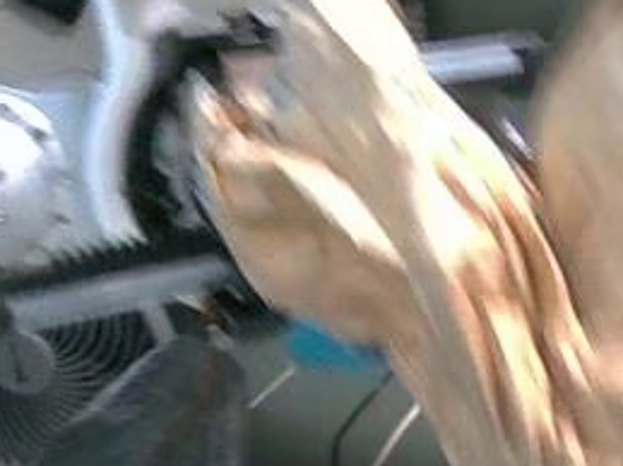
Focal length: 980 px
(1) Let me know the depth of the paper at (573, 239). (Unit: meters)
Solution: approx. 0.080 m
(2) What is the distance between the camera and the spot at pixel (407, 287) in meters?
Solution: approx. 0.084 m
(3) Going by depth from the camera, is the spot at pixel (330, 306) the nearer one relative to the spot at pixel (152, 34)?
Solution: yes
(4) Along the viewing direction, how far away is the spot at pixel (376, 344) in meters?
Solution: approx. 0.092 m
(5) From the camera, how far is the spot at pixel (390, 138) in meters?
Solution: approx. 0.086 m
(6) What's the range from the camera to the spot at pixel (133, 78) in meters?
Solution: approx. 0.187 m
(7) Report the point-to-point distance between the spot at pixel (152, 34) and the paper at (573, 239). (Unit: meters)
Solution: approx. 0.121 m
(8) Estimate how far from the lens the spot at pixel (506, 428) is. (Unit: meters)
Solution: approx. 0.076 m
